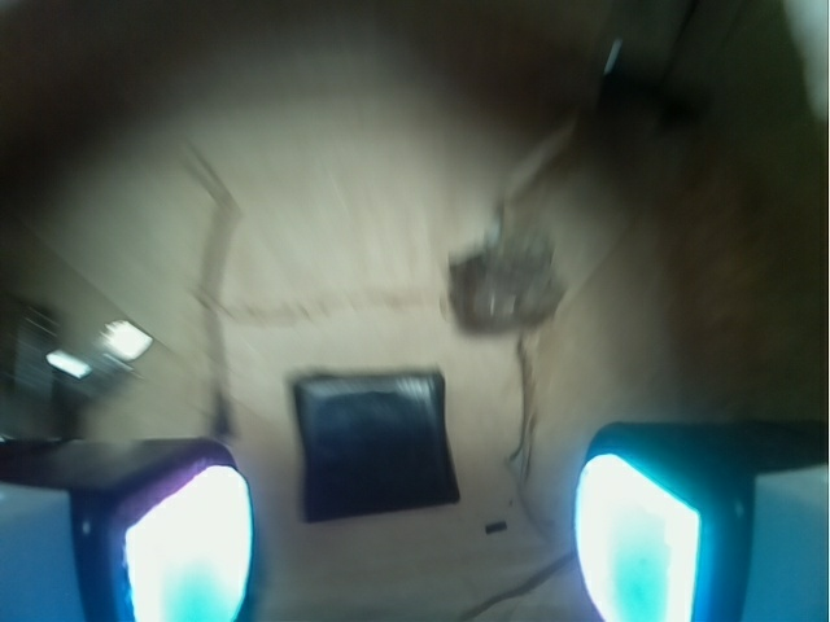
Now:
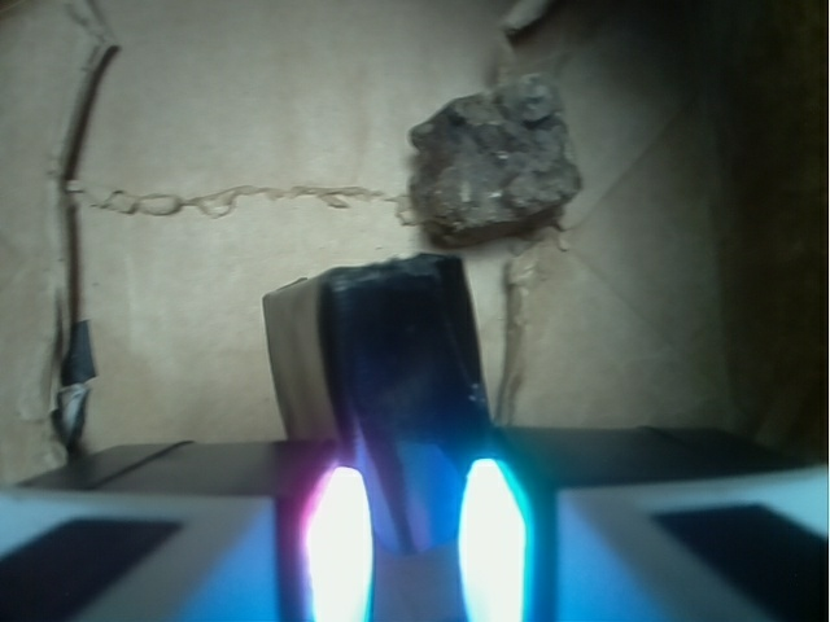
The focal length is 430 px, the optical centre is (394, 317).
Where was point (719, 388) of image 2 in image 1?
[674, 413]
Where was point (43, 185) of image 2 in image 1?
[192, 306]
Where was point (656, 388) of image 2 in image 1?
[630, 417]
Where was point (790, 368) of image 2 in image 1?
[720, 397]
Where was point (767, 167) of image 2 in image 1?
[692, 261]
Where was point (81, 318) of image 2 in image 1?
[232, 401]
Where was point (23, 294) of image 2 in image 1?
[188, 388]
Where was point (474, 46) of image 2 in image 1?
[484, 194]
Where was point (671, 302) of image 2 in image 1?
[634, 358]
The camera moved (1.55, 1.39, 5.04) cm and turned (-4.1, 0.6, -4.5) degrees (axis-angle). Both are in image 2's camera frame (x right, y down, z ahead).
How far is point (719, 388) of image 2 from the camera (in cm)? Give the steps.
Match in image 1: (674, 413)
Lens distortion: too large to triangulate
Depth ~ 10.1 cm
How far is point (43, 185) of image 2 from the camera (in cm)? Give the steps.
Match in image 1: (192, 306)
Lens distortion: too large to triangulate
Depth ~ 9.9 cm
